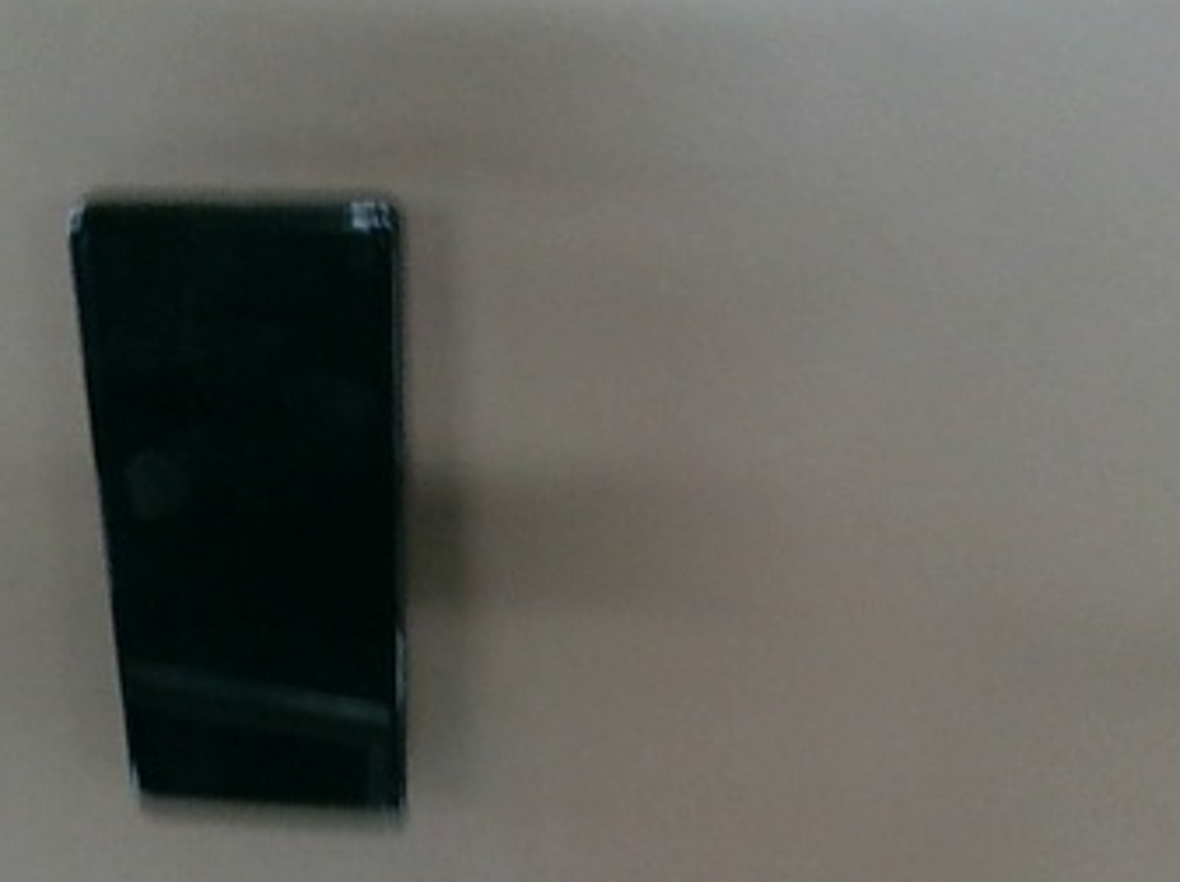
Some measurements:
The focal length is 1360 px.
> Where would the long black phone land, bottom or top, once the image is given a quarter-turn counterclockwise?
Bottom
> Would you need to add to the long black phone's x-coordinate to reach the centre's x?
Yes
